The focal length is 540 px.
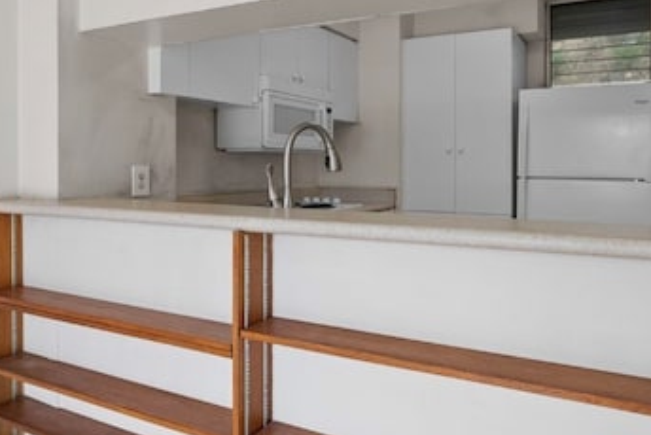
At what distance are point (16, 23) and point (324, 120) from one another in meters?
2.01

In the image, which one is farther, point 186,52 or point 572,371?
point 186,52

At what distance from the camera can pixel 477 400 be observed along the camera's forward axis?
4.33ft

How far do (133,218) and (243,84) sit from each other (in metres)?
1.54

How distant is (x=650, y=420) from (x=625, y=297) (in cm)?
26

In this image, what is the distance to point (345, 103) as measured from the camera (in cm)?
397

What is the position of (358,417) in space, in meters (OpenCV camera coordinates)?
(0.09, 0.52, 1.48)

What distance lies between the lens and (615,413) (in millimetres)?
1176

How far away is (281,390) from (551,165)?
2.33 meters

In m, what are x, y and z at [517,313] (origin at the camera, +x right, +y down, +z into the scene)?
(0.44, 0.21, 1.24)

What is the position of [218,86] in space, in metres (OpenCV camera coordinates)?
(-0.53, -0.67, 2.70)

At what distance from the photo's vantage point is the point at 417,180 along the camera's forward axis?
3.74 m

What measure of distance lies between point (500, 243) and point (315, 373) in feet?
2.34

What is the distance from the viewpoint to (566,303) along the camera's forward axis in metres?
1.19

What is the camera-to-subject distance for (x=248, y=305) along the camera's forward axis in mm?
1462

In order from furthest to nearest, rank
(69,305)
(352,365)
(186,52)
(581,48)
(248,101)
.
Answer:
(581,48)
(248,101)
(186,52)
(69,305)
(352,365)

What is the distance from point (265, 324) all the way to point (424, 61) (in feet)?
8.90

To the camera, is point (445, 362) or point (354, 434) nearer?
point (445, 362)

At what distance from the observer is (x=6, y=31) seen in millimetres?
2060

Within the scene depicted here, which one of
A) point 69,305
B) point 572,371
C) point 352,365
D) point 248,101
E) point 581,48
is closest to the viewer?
point 572,371

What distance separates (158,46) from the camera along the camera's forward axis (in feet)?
7.73

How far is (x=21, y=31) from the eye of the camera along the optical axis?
6.85 ft
